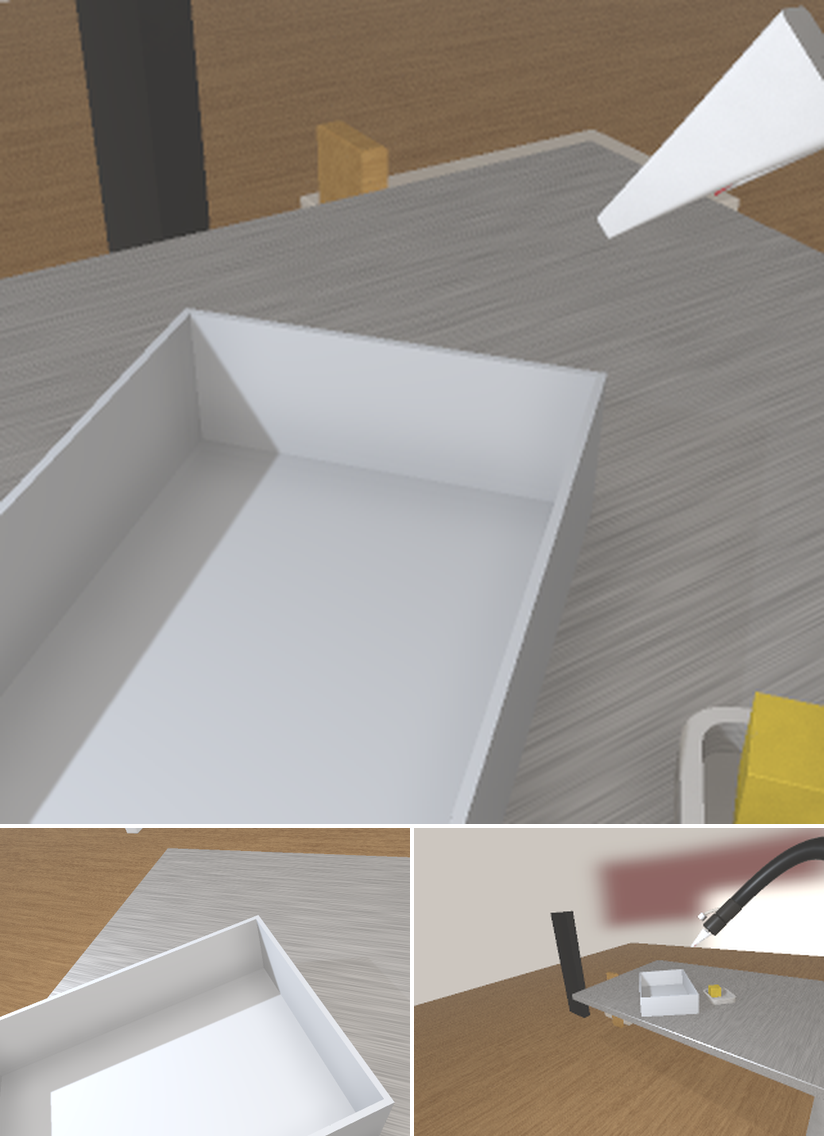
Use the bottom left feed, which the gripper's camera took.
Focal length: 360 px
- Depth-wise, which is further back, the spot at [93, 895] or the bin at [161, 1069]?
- the spot at [93, 895]
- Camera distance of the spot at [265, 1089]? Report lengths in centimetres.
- approx. 32.3 cm
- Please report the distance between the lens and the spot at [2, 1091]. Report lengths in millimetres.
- approx. 391 mm
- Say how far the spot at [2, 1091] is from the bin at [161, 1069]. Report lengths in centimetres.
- approx. 17.1 cm
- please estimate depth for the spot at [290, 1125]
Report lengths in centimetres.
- approx. 29.8 cm
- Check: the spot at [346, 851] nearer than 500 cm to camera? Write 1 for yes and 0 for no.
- 1
